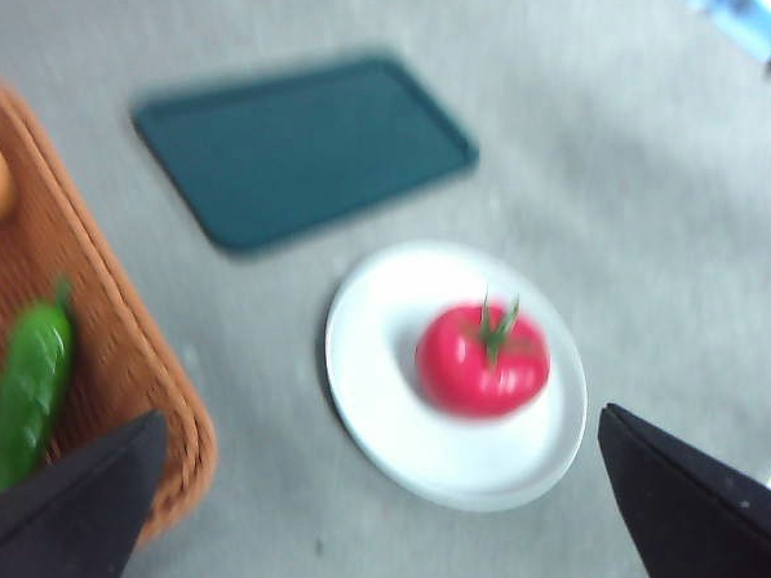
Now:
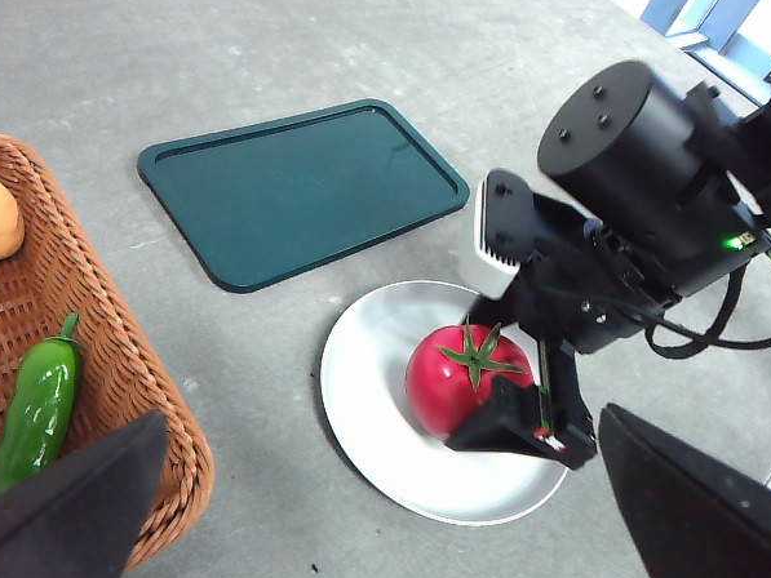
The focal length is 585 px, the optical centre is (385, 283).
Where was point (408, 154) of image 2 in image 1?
[418, 113]
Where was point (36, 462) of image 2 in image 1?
[32, 439]
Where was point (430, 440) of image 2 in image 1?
[440, 417]
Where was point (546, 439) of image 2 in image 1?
moved
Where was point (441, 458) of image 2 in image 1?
[450, 435]
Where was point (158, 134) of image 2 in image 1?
[155, 87]
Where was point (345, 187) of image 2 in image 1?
[352, 148]
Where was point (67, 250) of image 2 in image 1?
[61, 215]
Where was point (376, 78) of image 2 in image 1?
[385, 30]
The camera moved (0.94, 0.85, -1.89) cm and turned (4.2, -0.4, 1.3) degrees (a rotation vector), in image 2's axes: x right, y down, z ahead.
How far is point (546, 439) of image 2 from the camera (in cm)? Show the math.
Match in image 1: it moved, so can't triangulate
Estimated depth ≈ 30.9 cm
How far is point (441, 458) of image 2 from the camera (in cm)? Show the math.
Match in image 1: (450, 435)
Lens distortion: small
Without the rotation = (450, 435) rotated by (-4.2, 0.4, -1.3) degrees = (460, 480)
Parallax in y = 480 - 458 = 22 px
Pixels from centre = 480 - 283 = 197 px
Depth = (focal length × move down - pixels from centre × move ahead) / parallax = (585 × 0.85 - 197 × (-1.89)) / 22 = (497.25 - (-372.33)) / 22 = 869.58 / 22 = 39.5 cm
